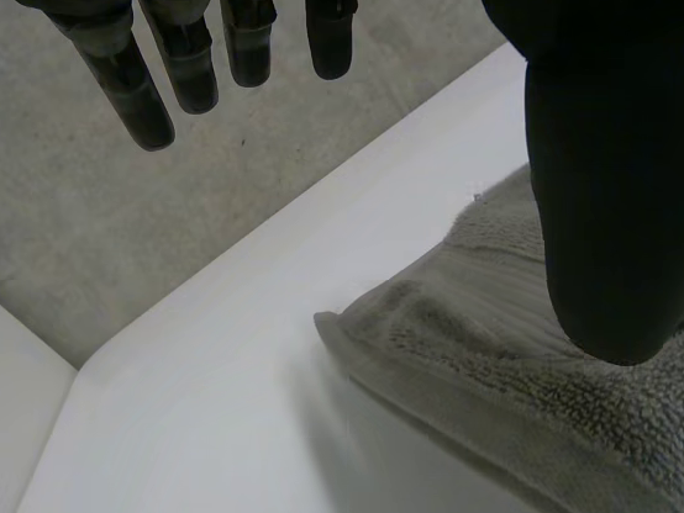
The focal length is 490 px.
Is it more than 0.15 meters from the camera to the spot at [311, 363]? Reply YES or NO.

YES

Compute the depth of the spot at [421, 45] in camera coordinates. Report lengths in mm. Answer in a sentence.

The spot at [421, 45] appears at a camera distance of 654 millimeters.

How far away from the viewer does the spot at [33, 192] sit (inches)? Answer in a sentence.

From where the picture was taken, the spot at [33, 192] is about 22.5 inches away.

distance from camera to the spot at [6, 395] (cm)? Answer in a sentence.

The distance between the lens and the spot at [6, 395] is 48.9 centimeters.

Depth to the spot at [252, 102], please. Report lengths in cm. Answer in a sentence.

The depth of the spot at [252, 102] is 61.4 centimeters.

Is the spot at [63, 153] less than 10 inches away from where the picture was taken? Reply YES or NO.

NO

